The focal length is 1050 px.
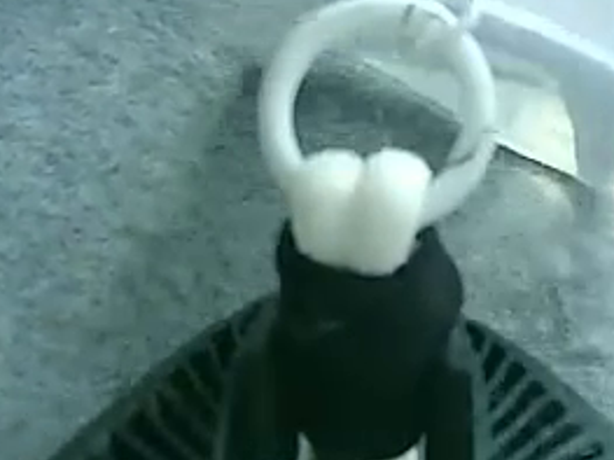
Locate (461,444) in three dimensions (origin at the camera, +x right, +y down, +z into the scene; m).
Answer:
(0.017, 0.023, 0.114)

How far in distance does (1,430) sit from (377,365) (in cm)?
15.7

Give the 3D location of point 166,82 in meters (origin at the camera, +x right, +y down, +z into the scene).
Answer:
(-0.044, -0.046, 0.332)

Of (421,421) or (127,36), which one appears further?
(127,36)

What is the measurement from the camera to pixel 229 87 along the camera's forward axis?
0.331 m

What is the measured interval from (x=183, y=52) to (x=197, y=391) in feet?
0.798

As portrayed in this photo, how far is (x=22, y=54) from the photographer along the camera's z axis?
13.51 inches

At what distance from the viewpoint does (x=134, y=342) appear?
266 mm

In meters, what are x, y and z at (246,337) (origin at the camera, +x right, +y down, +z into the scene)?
(-0.007, 0.012, 0.124)

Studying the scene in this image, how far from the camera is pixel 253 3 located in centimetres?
36.1

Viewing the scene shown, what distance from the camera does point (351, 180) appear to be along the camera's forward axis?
0.361 feet

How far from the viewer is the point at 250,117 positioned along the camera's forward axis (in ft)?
1.055

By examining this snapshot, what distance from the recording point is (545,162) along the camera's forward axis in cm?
30.4

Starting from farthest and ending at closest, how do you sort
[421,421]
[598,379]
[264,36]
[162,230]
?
[264,36] → [162,230] → [598,379] → [421,421]

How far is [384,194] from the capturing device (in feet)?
0.355

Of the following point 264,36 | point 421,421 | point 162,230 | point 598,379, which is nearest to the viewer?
point 421,421

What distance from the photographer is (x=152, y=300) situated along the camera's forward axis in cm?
27.4

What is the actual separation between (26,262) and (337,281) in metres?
0.186

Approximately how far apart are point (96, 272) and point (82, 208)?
24mm

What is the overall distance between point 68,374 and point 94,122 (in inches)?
3.53

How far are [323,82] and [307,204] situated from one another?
22.3 cm

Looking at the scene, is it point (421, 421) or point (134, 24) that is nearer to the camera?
point (421, 421)
